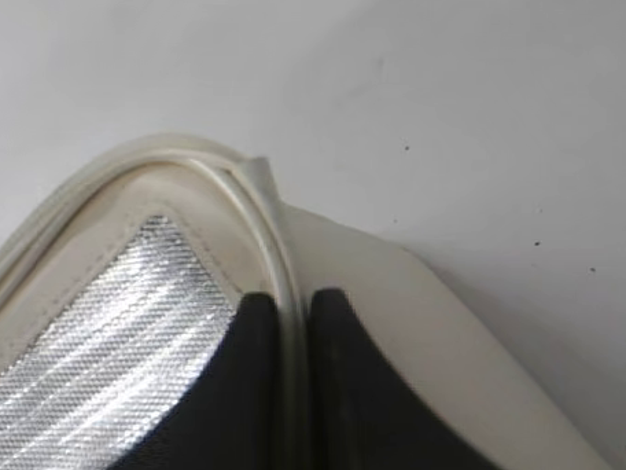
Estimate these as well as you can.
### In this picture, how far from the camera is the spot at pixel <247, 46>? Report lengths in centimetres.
32.1 cm

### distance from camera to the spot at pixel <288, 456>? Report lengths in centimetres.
10.0 cm

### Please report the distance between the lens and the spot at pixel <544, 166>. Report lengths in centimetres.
24.6 cm

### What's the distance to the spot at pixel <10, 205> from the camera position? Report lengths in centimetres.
37.4 cm

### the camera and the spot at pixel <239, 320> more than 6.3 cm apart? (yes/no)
yes

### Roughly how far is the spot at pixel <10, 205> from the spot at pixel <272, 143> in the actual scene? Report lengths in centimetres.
16.8 cm

